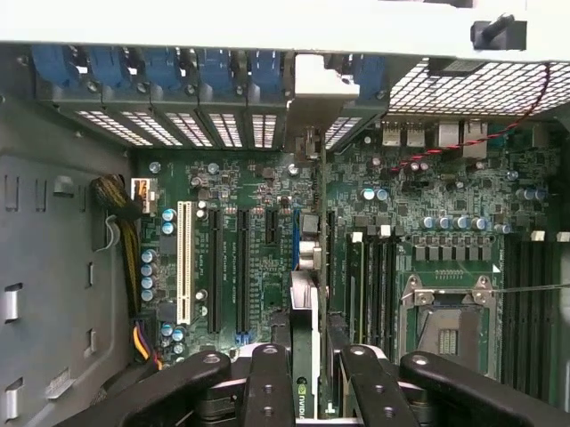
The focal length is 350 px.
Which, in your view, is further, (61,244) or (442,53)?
(61,244)

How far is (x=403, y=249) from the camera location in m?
0.265

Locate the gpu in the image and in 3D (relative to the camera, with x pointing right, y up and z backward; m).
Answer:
[305,320], at (0.009, -0.041, -0.138)

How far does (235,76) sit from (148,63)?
0.112 feet

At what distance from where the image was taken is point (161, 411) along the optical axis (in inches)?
3.25

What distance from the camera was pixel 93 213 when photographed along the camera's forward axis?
0.655ft

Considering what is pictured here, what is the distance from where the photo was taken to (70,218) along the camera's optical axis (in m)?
0.176

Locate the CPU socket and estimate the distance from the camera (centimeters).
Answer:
(445, 324), 26.5 centimeters

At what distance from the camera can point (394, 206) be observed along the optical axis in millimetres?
264

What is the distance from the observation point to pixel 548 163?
0.273 metres

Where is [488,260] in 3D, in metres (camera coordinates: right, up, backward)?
(0.155, -0.032, -0.264)

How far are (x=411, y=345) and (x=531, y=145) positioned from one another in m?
0.170

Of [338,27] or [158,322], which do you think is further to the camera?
[158,322]

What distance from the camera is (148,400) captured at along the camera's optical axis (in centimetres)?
8.0

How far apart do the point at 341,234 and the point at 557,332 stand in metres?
0.191

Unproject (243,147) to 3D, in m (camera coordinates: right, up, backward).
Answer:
(-0.028, 0.049, -0.245)

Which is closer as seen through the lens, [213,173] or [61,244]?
[61,244]

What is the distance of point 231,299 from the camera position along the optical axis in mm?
256

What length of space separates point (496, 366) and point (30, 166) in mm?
328
